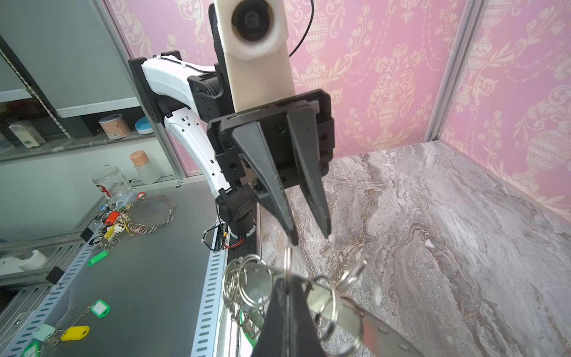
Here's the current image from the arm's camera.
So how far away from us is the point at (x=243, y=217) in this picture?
19.1 inches
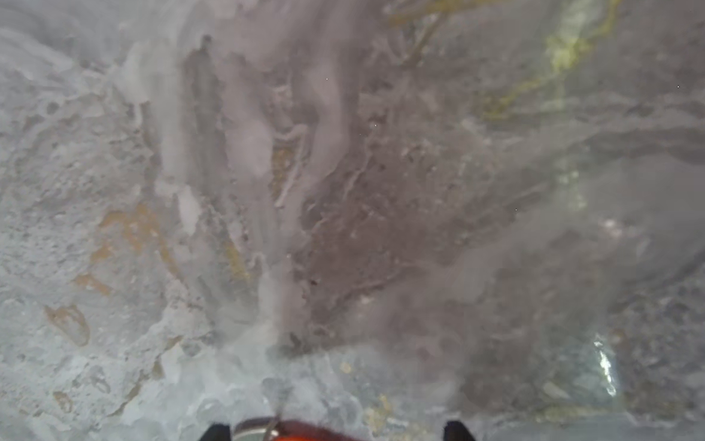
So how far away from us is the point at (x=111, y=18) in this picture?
3.5 inches
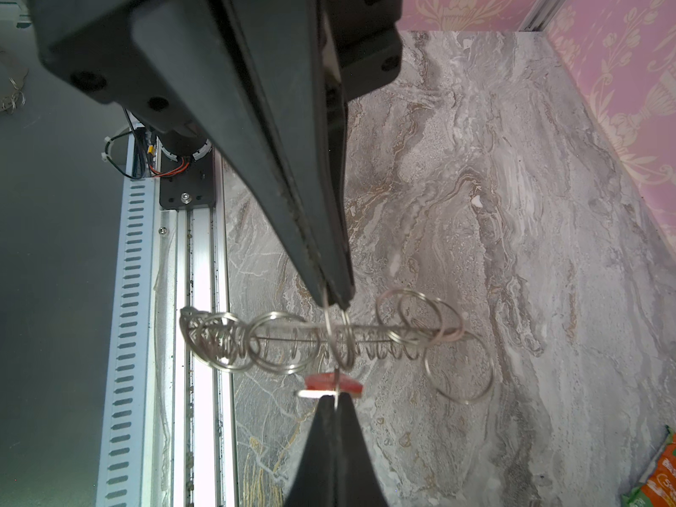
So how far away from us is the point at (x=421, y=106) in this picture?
20.1 inches
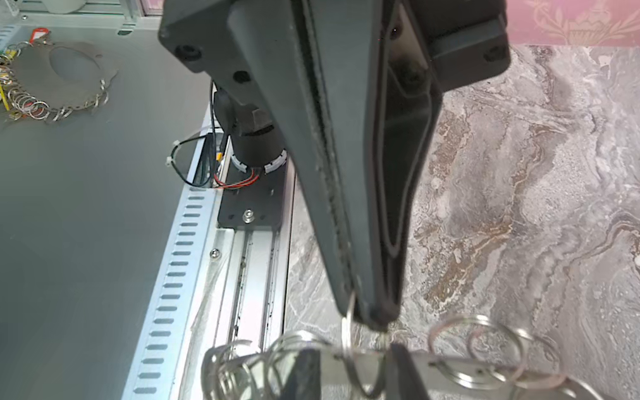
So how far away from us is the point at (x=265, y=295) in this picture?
17.7 inches
